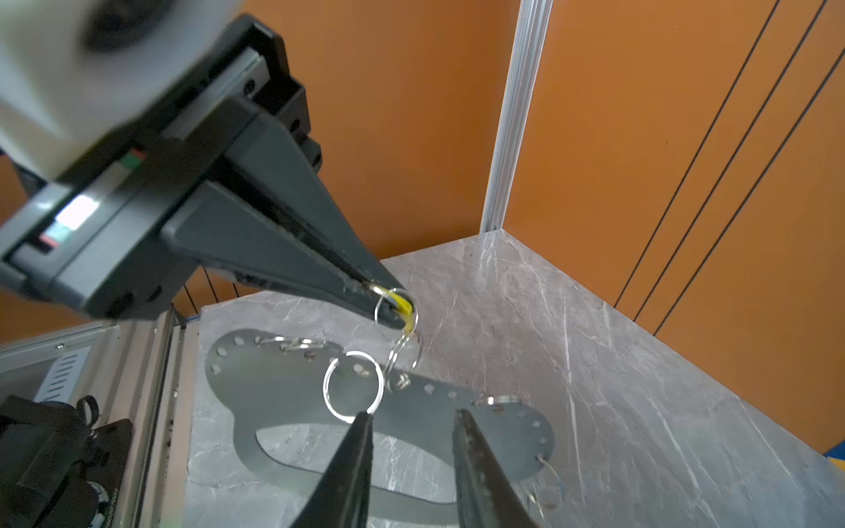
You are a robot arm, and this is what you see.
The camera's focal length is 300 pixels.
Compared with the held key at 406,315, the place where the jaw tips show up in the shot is lower.
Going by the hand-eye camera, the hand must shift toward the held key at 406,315 up.
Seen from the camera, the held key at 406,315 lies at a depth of 11.3cm.
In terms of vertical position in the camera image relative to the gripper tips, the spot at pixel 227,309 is further up.
